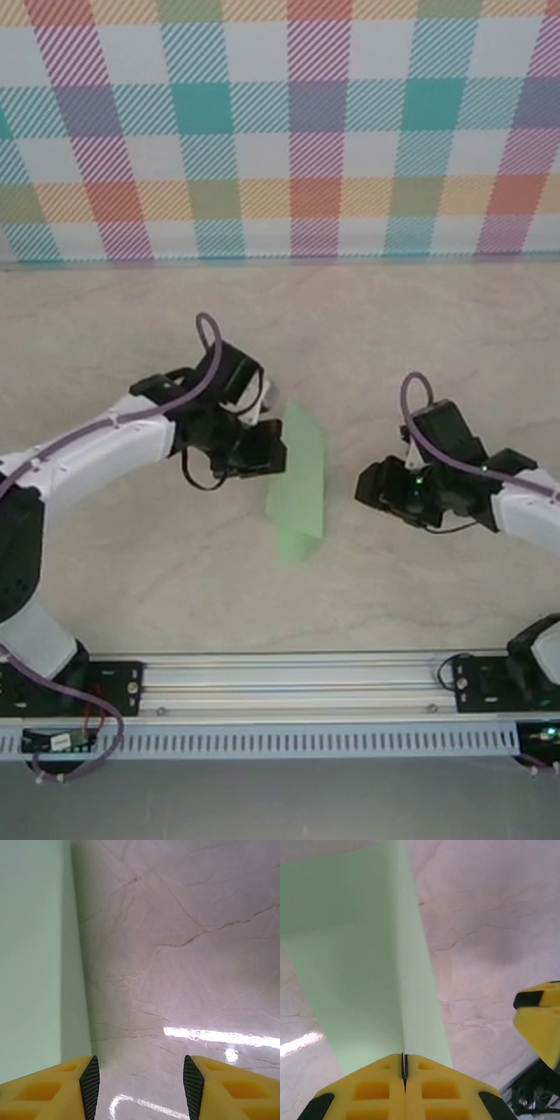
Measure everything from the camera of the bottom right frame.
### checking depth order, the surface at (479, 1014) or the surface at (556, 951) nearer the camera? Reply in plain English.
Comparing the surface at (479, 1014) and the surface at (556, 951), the smaller distance from the camera belongs to the surface at (479, 1014).

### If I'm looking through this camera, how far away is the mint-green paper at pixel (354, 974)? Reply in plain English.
The estimated depth of the mint-green paper at pixel (354, 974) from the camera is 17.2 cm.

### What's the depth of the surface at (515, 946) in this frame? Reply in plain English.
The range from the camera to the surface at (515, 946) is 28.8 cm.

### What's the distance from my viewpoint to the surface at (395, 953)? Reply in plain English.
Seen from the camera, the surface at (395, 953) lies at a depth of 18.9 cm.

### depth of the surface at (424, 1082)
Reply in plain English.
The surface at (424, 1082) is at a depth of 7.0 cm.

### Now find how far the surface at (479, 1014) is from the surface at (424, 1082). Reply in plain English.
The distance from the surface at (424, 1082) to the surface at (479, 1014) is 21.7 cm.

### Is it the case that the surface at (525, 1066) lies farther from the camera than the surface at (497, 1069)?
yes

